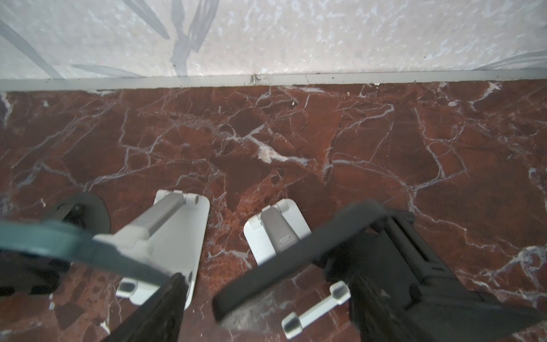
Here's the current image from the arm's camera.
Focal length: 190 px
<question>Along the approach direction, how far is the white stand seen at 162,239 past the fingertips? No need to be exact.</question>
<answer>I'd say 10 centimeters.</answer>
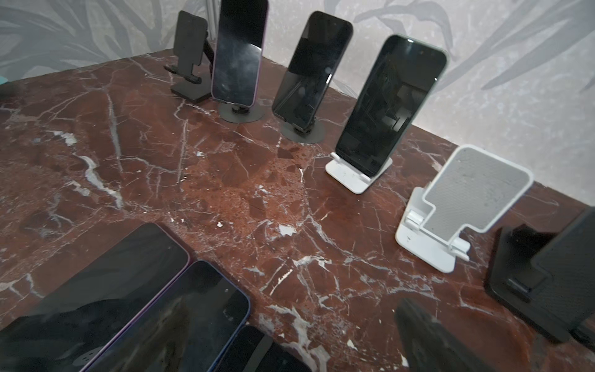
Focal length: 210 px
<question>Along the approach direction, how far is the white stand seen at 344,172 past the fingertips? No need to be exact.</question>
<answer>I'd say 23 centimeters.</answer>
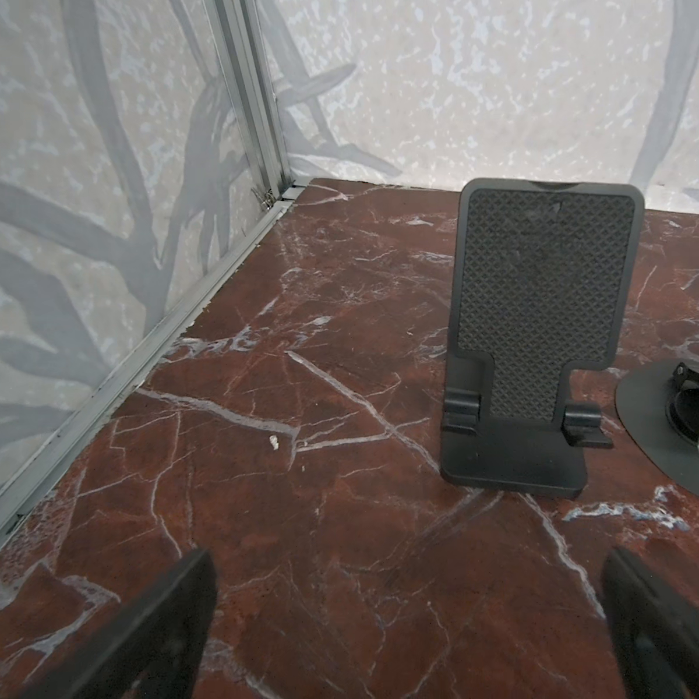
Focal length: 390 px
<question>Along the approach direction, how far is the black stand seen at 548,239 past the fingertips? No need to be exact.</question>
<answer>I'd say 9 centimeters.</answer>
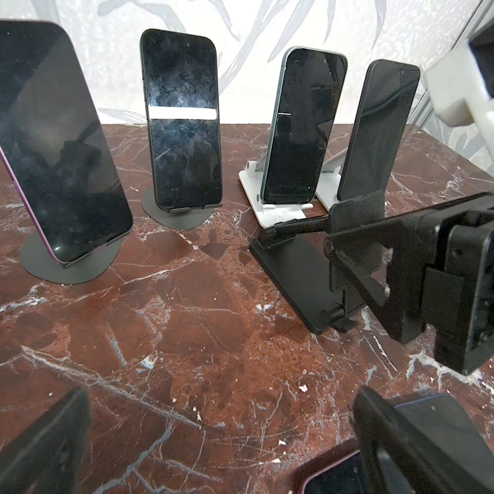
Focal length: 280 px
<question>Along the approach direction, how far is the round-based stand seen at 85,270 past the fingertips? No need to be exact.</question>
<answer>I'd say 15 centimeters.</answer>
